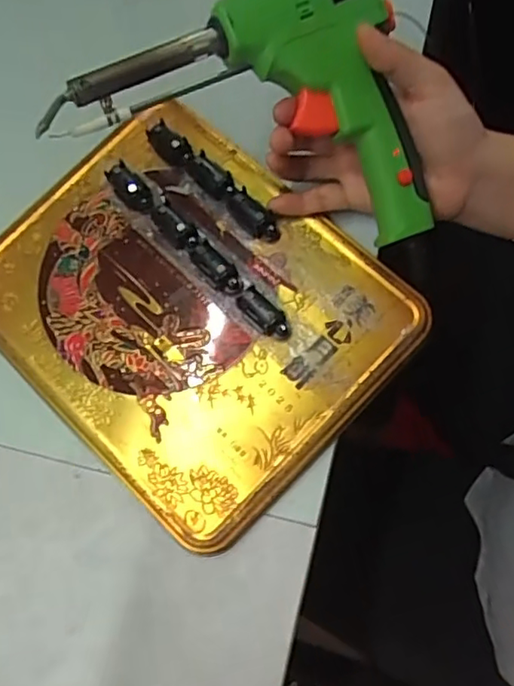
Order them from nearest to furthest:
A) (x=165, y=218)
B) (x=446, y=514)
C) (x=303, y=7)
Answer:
1. (x=303, y=7)
2. (x=165, y=218)
3. (x=446, y=514)

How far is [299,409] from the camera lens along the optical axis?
0.334 metres

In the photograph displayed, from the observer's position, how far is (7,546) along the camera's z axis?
0.342m

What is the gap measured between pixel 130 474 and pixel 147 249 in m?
0.138

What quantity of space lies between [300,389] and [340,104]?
153 mm

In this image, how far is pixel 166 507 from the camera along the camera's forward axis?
32.6 cm

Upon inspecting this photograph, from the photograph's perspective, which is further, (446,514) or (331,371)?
(446,514)

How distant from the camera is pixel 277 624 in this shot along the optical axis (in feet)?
1.039

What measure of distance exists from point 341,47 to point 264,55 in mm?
42

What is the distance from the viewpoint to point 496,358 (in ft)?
1.975

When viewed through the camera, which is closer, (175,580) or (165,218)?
(175,580)

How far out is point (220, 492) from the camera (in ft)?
1.073

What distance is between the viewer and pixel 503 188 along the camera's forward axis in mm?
356

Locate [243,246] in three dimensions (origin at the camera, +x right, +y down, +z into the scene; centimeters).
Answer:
(-0.8, -5.8, 36.9)

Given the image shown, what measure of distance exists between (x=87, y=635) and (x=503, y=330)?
467 millimetres

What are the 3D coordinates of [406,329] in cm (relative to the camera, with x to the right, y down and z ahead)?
(8.4, -0.7, 34.0)

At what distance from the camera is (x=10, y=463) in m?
0.356

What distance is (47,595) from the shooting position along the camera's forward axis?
32.9 cm

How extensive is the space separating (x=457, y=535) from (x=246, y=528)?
0.820 ft

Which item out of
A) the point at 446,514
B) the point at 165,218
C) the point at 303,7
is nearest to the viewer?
the point at 303,7

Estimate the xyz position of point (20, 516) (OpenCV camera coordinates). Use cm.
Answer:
(-13.9, 10.2, 34.7)

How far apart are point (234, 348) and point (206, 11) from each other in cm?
37.6

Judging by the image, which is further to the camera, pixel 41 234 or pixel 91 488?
pixel 41 234
